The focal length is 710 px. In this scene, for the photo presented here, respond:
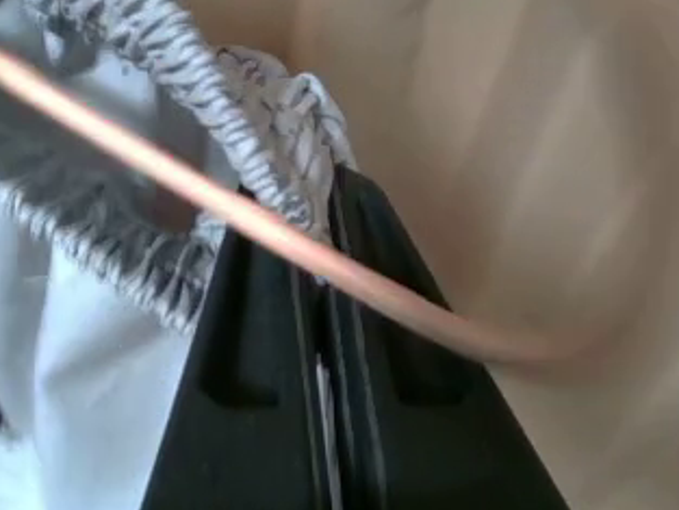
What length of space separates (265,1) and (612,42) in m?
0.26

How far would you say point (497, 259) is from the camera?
2.335 ft

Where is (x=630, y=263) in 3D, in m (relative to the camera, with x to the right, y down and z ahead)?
(0.260, 0.007, 0.668)

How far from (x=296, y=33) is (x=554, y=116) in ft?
0.70

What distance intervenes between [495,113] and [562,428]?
1.602 feet

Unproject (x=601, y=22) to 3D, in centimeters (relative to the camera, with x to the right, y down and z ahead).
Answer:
(17.7, -15.8, 49.2)

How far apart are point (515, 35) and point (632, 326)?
352 millimetres

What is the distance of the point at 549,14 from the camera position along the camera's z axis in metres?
0.50

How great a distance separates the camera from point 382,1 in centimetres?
52.3

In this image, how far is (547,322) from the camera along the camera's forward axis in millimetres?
767

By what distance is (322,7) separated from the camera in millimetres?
542

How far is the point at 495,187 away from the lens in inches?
25.17

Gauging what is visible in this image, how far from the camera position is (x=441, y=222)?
69.7cm

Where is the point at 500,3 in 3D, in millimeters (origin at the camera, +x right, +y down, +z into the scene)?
(112, -178, 502)

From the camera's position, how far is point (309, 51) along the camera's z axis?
0.58 meters

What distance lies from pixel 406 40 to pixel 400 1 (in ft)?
0.11

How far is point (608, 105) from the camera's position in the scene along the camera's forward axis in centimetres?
54.2
